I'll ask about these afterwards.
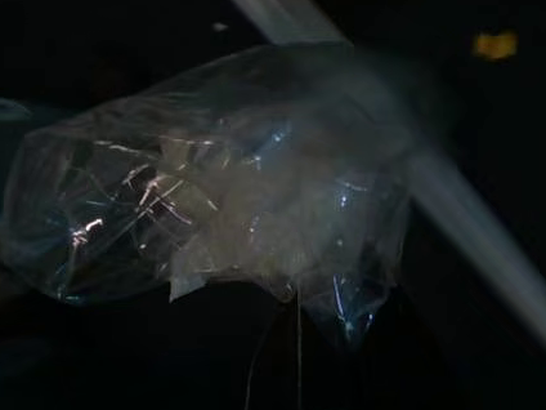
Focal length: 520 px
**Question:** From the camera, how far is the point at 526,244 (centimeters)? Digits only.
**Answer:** 66.8

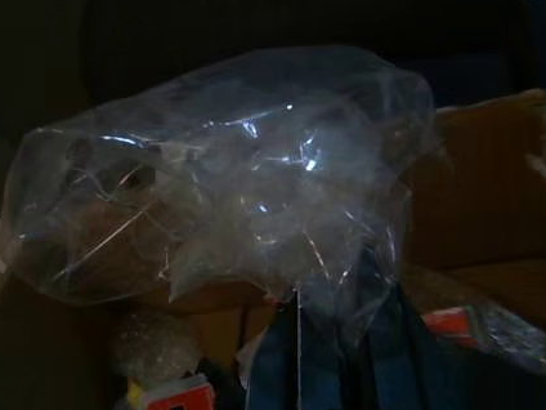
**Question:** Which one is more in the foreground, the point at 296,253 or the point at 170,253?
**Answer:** point at 296,253

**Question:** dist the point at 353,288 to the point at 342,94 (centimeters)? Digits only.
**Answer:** 4.8

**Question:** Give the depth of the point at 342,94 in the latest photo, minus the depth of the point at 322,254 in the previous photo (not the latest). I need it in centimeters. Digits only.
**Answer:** 2.6

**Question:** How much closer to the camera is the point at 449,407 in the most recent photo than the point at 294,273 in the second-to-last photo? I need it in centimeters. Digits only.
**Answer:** 2.0

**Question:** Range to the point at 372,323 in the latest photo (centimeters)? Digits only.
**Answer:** 8.2

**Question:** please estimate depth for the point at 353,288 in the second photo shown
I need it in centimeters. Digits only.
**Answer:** 8.6

